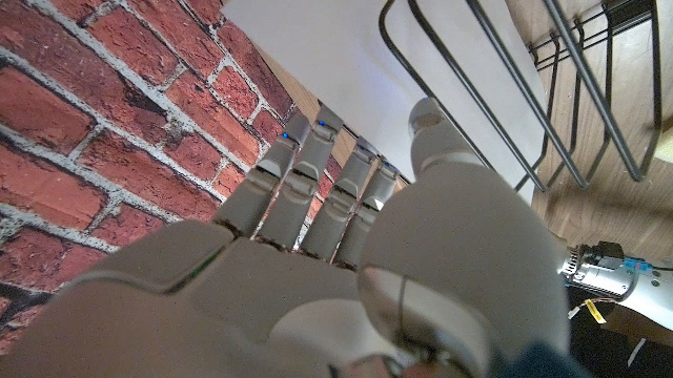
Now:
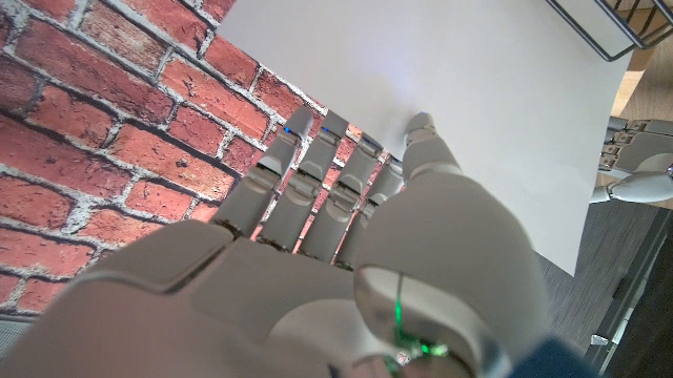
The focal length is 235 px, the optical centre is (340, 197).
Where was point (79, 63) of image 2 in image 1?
out of view
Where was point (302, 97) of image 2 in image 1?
[172, 167]
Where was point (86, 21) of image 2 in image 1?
out of view
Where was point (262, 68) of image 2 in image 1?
[101, 126]
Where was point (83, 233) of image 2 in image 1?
out of view
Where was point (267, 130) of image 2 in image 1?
[102, 214]
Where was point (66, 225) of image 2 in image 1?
out of view
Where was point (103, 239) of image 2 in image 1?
out of view
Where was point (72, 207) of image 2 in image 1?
out of view
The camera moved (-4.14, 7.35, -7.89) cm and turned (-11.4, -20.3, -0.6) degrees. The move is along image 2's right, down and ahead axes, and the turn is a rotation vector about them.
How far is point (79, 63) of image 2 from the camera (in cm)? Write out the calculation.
Match in image 1: out of view, so can't triangulate
Estimated depth ≈ 35.6 cm
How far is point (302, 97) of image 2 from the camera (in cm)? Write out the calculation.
Match in image 1: (172, 167)
Lens distortion: small, but non-square pixels can throw off triangulation
Estimated depth ≈ 51.6 cm
